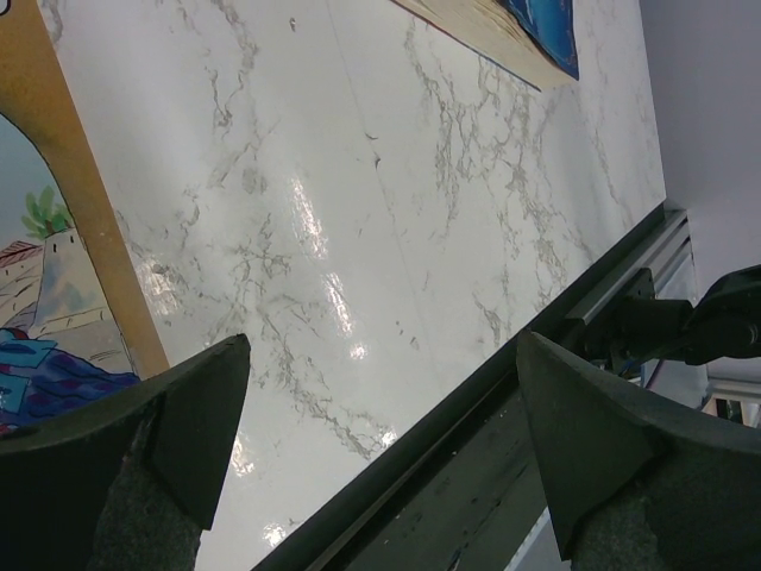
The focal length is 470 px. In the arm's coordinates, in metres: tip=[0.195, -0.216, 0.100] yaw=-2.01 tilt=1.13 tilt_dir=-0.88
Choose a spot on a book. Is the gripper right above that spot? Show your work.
Book: at (524, 36)
Going straight down, the gripper lands at: (251, 339)
Gap right in the image ≈ 0.175 m
Gap up in the image ≈ 0.205 m
Image right, in the arm's axes = (cos(yaw), sin(yaw)) = (cos(-2.01), sin(-2.01)) = (-0.425, -0.905)
Image up, in the arm's axes = (-sin(yaw), cos(yaw)) = (0.905, -0.425)
Move = gap right × image right + gap up × image up = 0.175 × (-0.425, -0.905) + 0.205 × (0.905, -0.425) = (0.111, -0.245) m
New position = tip + move = (0.195, -0.216) + (0.111, -0.245) = (0.306, -0.461) m
Distance to move = √(0.111² + (-0.245)²) = 0.269 m
Lined up (within 0.02 m)? 0.269 ≥ 0.02, so no
